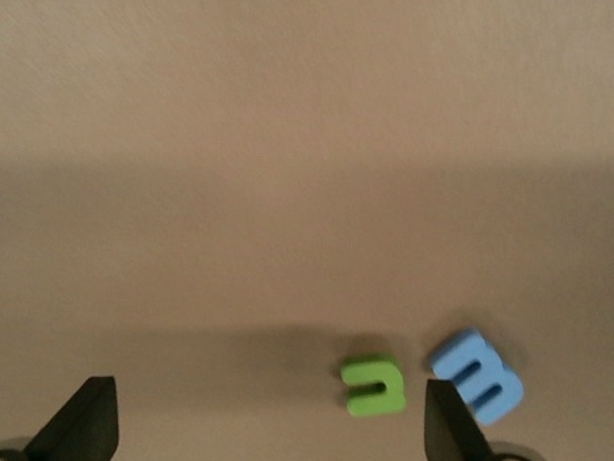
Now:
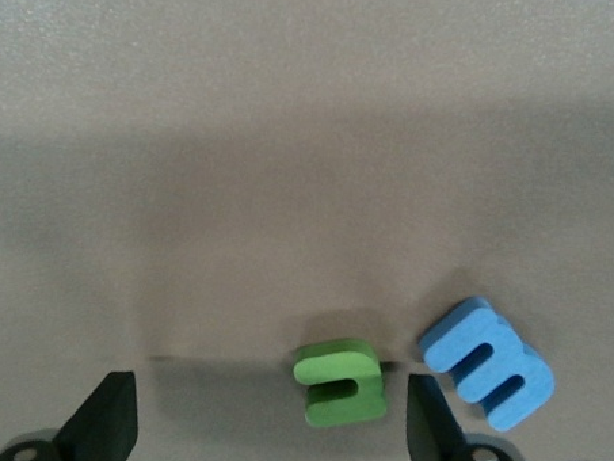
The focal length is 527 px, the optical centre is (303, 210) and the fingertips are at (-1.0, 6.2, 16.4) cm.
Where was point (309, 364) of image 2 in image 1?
[353, 369]
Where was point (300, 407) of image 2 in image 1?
[342, 400]
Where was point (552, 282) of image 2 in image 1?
[524, 320]
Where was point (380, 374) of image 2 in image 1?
[402, 380]
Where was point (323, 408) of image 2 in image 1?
[360, 402]
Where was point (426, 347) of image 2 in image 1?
[434, 361]
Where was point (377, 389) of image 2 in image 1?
[400, 390]
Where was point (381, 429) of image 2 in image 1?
[399, 420]
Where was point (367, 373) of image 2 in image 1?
[394, 378]
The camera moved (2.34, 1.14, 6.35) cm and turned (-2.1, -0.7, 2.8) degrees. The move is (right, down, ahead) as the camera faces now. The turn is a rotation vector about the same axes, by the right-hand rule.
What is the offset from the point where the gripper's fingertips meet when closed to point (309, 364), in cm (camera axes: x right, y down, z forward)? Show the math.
In image 1: (353, 369)
Lens distortion: small
Corrected for the turn = (353, 369) rotated by (2.1, 0.7, -2.8) degrees = (366, 346)
Parallax in x = 366 - 309 = 57 px
Pixels from centre = 366 - 303 = 63 px
Depth = (focal length * move right - pixels from centre * move ahead) / parallax = (527 * 2.34 - 63 * 6.35) / 57 = (1233.18 - 400.05) / 57 = 833.13 / 57 = 14.6 cm
Right of the camera = (x - centre x) * depth / focal length = (309 - 303) * 14.6 / 527 = 0.2 cm
Down from the camera = (y - centre y) * depth / focal length = (364 - 210) * 14.6 / 527 = 4.3 cm
From the fingertips = (right, down, depth) - fingertips = (0.2, 4.3, 14.6) - (-1.0, 6.2, 16.4) = (1.2, -1.9, -1.8) cm
Would closing now pinch that exact spot? no
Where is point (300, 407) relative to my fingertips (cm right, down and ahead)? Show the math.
In image 1: (342, 400)
Lens distortion: small
Corrected for the turn = (342, 400) rotated by (2.1, 0.7, -2.8) degrees = (357, 376)
Parallax in x = 357 - 300 = 57 px
Pixels from centre = 357 - 303 = 54 px
Depth = (focal length * move right - pixels from centre * move ahead) / parallax = (527 * 2.34 - 54 * 6.35) / 57 = (1233.18 - 342.9) / 57 = 890.28 / 57 = 15.6 cm
Right of the camera = (x - centre x) * depth / focal length = (300 - 303) * 15.6 / 527 = -0.1 cm
Down from the camera = (y - centre y) * depth / focal length = (407 - 210) * 15.6 / 527 = 5.8 cm
From the fingertips = (right, down, depth) - fingertips = (-0.1, 5.8, 15.6) - (-1.0, 6.2, 16.4) = (0.9, -0.4, -0.8) cm
Would closing now pinch that exact spot? yes
